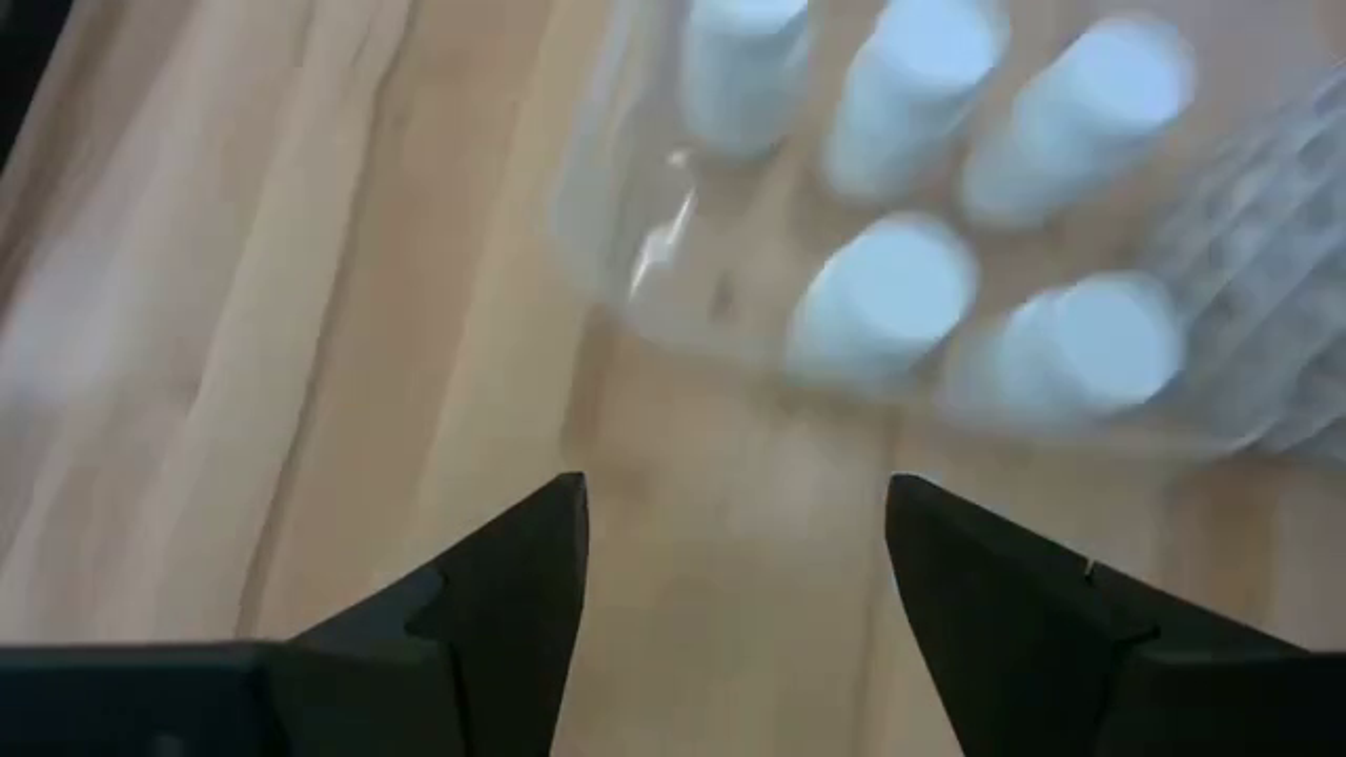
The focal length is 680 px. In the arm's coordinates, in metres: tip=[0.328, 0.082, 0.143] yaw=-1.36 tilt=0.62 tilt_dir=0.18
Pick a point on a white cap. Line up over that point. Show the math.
White cap: pixel (1119, 80)
Where the gripper would land: (700, 542)
Error right in the picture ≈ 0.119 m
Error up in the picture ≈ 0.127 m
Picture right, in the arm's axes = (cos(yaw), sin(yaw)) = (cos(-1.36), sin(-1.36)) = (0.209, -0.978)
Picture up, in the arm's axes = (-sin(yaw), cos(yaw)) = (0.978, 0.209)
Move = error right × picture right + error up × picture up = 0.119 × (0.209, -0.978) + 0.127 × (0.978, 0.209) = (0.149, -0.090) m
New position = tip + move = (0.328, 0.082) + (0.149, -0.090) = (0.477, -0.008) m
Length of the move = √(0.149² + (-0.090)²) = 0.174 m
Lined up to begin with (within 0.02 m)? 0.174 ≥ 0.02, so no
